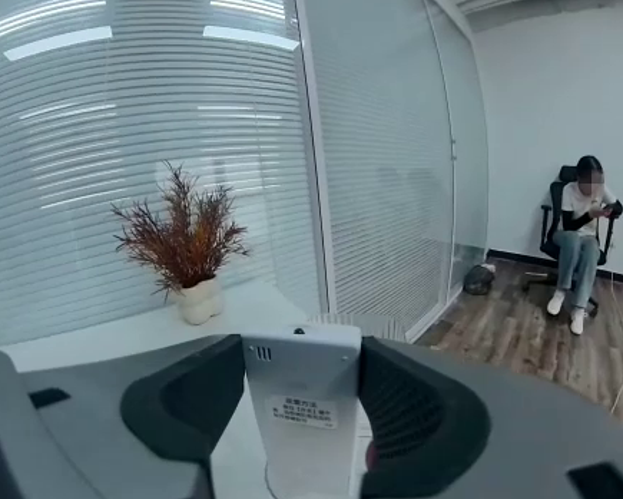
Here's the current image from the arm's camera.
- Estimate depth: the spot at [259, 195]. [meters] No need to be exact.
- Roughly 0.54 m.
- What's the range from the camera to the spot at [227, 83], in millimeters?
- Roughly 421 mm.
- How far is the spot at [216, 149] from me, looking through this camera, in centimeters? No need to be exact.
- Roughly 45 cm.
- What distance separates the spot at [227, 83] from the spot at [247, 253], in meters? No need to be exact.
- Roughly 0.42 m.
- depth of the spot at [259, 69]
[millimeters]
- Roughly 453 mm.
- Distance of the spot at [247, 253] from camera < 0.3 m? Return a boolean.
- False
